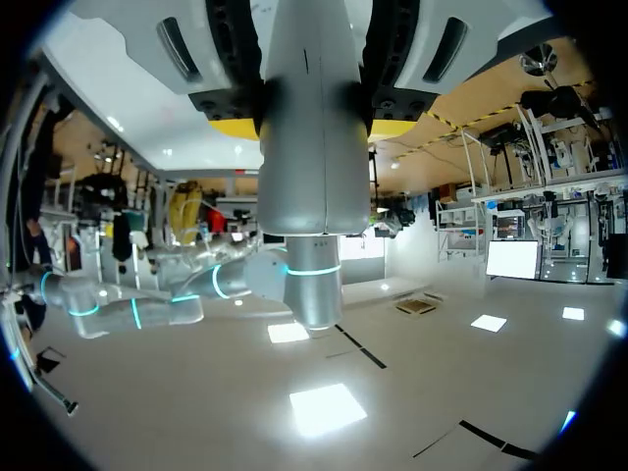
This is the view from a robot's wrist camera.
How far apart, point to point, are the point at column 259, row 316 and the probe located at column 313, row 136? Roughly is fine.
4.2 metres

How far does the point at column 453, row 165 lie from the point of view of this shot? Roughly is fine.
2.5 metres

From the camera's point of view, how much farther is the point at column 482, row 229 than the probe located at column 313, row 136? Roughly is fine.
3.2 metres

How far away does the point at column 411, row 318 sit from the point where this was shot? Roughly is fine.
3.3 metres

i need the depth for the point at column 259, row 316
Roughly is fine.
3.7 metres

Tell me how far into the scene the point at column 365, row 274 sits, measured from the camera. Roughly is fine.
5.5 metres

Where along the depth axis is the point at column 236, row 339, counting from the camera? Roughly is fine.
2.8 metres

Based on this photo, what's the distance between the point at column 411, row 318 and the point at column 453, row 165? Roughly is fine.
2.8 metres

